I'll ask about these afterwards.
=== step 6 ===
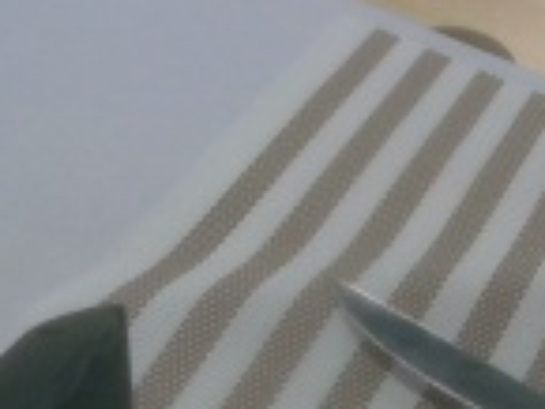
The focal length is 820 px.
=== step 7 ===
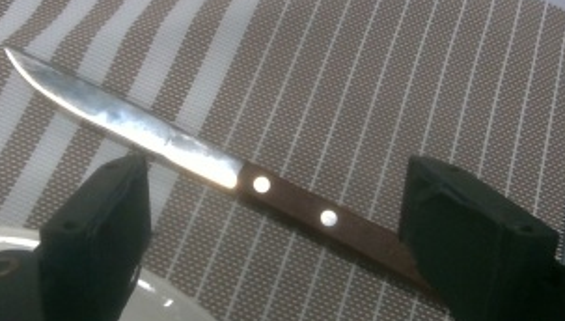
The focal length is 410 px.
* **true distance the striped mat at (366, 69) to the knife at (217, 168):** 8.3 centimeters
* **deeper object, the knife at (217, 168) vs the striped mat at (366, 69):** the striped mat
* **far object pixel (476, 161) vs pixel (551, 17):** pixel (551, 17)
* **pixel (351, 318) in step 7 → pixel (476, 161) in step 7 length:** 8.8 centimeters
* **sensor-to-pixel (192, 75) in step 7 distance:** 17.5 centimeters
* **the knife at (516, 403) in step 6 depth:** 22.2 centimeters
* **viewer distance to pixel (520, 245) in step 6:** 26.2 centimeters
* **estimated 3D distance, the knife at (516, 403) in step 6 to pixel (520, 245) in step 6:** 6.0 centimeters
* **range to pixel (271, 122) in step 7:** 17.5 centimeters
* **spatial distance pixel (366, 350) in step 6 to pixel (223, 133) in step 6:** 10.2 centimeters
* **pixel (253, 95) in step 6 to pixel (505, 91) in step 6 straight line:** 9.6 centimeters
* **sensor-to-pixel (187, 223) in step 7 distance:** 15.6 centimeters
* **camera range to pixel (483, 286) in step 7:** 7.7 centimeters
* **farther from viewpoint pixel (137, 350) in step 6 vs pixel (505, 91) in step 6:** pixel (505, 91) in step 6
